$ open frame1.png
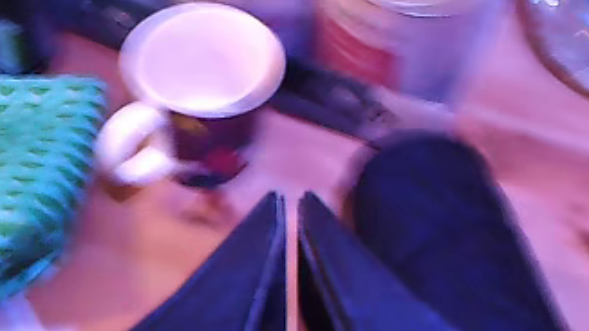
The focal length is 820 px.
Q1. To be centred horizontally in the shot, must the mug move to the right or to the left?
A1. right

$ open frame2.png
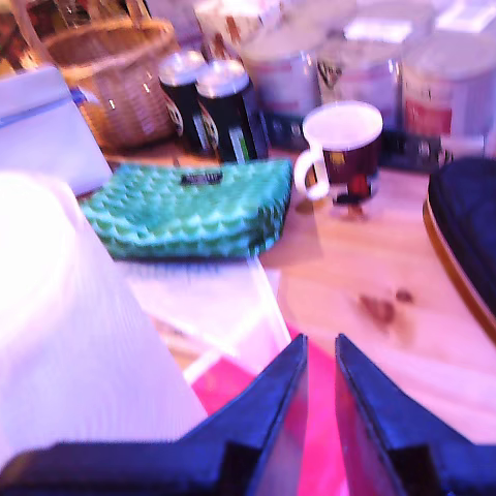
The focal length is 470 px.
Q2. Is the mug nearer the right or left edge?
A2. right

